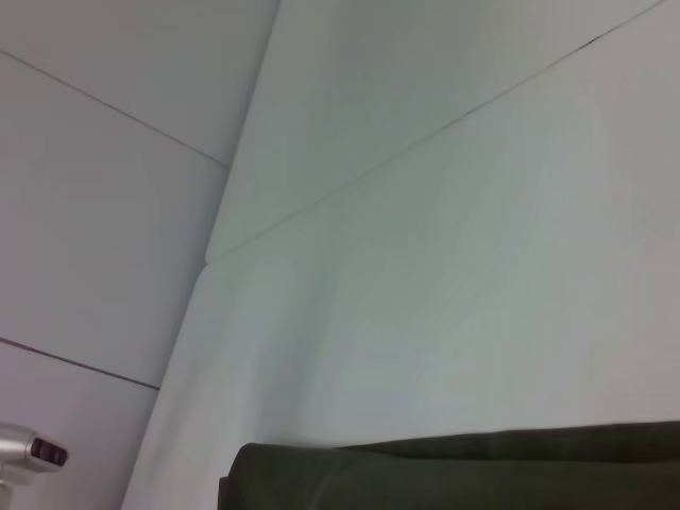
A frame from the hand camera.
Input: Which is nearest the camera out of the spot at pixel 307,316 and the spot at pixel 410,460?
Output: spot at pixel 410,460
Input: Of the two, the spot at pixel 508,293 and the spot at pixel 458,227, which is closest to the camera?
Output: spot at pixel 508,293
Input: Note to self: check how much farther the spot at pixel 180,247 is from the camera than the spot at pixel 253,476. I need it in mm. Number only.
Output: 501
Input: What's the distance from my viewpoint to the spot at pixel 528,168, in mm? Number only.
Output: 454
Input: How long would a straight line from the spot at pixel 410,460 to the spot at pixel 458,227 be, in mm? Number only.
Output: 177
